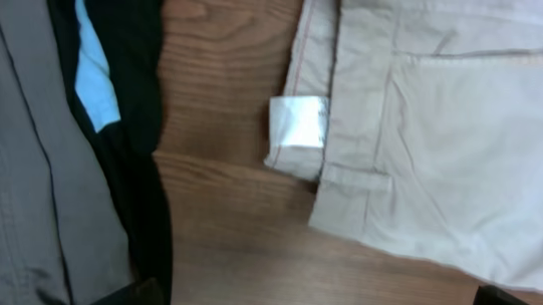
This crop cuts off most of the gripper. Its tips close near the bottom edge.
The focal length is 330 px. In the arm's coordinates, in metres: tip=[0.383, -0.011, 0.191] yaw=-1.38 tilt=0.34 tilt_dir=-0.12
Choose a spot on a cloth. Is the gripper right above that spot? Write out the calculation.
Cloth: at (62, 242)
Spot straight below the gripper: (294, 190)
Error right in the picture ≈ -0.182 m
Error up in the picture ≈ -0.035 m
Picture right, in the arm's axes = (cos(yaw), sin(yaw)) = (cos(-1.38), sin(-1.38)) = (0.190, -0.982)
Picture up, in the arm's axes = (-sin(yaw), cos(yaw)) = (0.982, 0.190)
Move = error right × picture right + error up × picture up = -0.182 × (0.190, -0.982) + (-0.035) × (0.982, 0.190) = (-0.069, 0.172) m
Goal = tip + move = (0.383, -0.011) + (-0.069, 0.172) = (0.314, 0.161) m
Distance to move = √((-0.069)² + 0.172²) = 0.185 m
Lined up (within 0.02 m)? 0.185 ≥ 0.02, so no
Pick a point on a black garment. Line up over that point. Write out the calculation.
Black garment: at (124, 19)
Spot straight below the gripper: (294, 190)
Error right in the picture ≈ -0.119 m
Error up in the picture ≈ 0.128 m
Picture right, in the arm's axes = (cos(yaw), sin(yaw)) = (cos(-1.38), sin(-1.38)) = (0.190, -0.982)
Picture up, in the arm's axes = (-sin(yaw), cos(yaw)) = (0.982, 0.190)
Move = error right × picture right + error up × picture up = -0.119 × (0.190, -0.982) + 0.128 × (0.982, 0.190) = (0.103, 0.141) m
Goal = tip + move = (0.383, -0.011) + (0.103, 0.141) = (0.486, 0.130) m
Distance to move = √(0.103² + 0.141²) = 0.175 m
Lined up already (within 0.02 m)? 0.175 ≥ 0.02, so no
